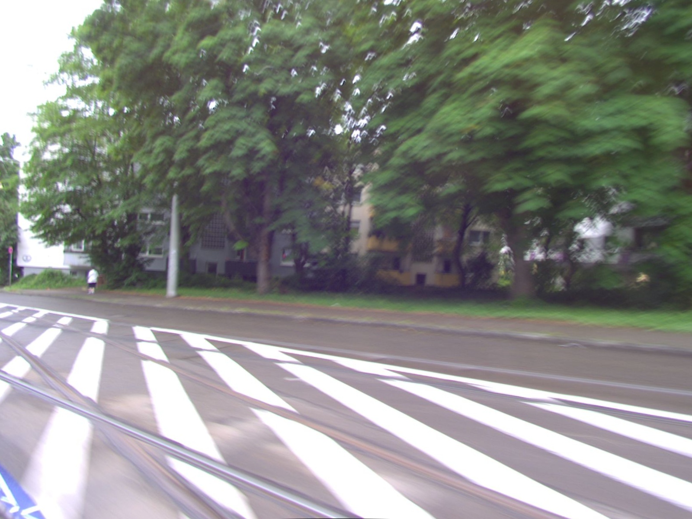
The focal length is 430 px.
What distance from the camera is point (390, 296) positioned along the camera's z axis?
1060 inches

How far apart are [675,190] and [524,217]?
442 centimetres

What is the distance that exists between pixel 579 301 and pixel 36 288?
3617 cm

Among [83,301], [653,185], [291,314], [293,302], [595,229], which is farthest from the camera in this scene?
[595,229]

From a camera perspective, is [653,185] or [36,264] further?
[36,264]

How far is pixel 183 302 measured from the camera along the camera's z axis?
2031 centimetres

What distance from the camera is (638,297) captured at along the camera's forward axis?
17594 mm

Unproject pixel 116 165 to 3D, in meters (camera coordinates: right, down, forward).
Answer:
(-13.90, -5.55, 25.92)

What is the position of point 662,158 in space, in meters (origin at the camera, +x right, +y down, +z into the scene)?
(8.33, -2.57, 11.50)

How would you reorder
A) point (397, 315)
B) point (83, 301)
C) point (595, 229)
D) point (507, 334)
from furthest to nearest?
point (595, 229), point (83, 301), point (397, 315), point (507, 334)

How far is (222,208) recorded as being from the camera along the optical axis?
2000 centimetres

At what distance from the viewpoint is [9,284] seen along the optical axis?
35219 millimetres

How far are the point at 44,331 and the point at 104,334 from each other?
1.61m

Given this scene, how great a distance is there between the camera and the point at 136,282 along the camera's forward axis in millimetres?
27236

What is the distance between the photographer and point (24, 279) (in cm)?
3507

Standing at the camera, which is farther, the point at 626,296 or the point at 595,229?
the point at 595,229

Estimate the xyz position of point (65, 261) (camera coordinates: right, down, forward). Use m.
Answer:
(-22.64, 0.19, 34.40)

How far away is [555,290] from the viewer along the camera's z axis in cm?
2677

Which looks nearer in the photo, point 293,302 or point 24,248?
point 293,302

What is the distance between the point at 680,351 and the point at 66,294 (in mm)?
31937

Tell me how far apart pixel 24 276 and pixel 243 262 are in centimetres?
1774

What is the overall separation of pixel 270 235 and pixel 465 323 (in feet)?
38.1

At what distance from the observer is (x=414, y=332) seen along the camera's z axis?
38.2ft
